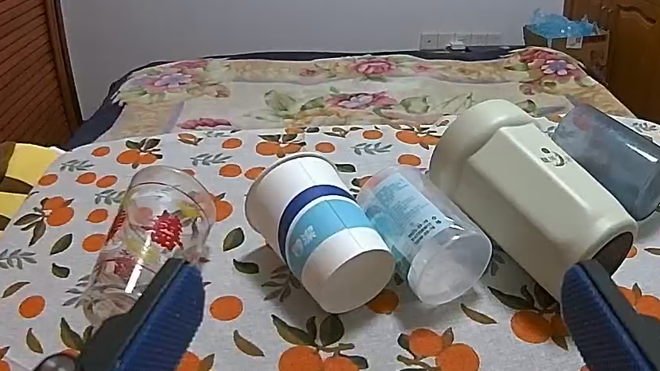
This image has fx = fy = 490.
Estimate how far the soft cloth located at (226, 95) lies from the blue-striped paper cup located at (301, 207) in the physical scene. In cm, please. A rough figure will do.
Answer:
about 99 cm
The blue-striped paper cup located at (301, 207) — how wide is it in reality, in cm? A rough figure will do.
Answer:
about 5 cm
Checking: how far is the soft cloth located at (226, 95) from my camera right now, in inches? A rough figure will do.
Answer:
about 47 in
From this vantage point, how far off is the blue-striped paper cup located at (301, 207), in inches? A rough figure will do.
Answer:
about 11 in
